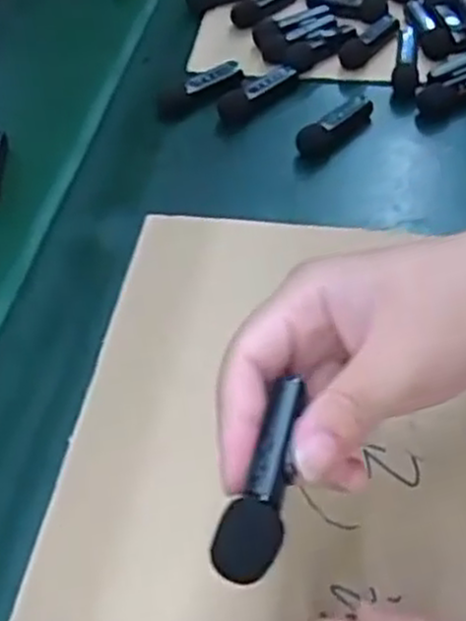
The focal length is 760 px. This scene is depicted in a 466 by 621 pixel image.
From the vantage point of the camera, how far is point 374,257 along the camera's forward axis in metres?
0.28

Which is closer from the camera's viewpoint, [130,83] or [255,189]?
[255,189]

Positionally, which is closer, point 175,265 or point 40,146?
point 175,265

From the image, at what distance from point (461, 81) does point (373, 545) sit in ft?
1.02

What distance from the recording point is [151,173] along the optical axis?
494 millimetres

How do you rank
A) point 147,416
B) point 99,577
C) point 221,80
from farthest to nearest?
1. point 221,80
2. point 147,416
3. point 99,577

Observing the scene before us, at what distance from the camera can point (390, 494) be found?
0.35 metres

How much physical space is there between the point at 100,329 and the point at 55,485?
0.291 ft

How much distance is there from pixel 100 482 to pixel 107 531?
24mm

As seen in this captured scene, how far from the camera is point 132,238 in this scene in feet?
1.52

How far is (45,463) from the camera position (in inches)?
15.17

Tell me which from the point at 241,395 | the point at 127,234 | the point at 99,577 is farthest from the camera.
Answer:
the point at 127,234

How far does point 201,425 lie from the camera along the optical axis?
408 mm

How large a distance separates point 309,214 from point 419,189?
0.07m

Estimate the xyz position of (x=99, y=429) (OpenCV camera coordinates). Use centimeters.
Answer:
(-6.4, 5.6, 39.4)

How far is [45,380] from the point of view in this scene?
0.42 meters

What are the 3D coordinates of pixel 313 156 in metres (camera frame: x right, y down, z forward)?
(0.053, -0.101, 0.489)

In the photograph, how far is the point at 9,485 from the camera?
38.1 cm

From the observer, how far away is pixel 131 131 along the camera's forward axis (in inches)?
20.29

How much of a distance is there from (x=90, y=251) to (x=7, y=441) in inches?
4.61

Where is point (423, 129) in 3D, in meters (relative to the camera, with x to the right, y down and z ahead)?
(0.130, -0.124, 0.501)

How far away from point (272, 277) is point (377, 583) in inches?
7.01

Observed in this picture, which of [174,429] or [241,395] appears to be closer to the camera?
[241,395]
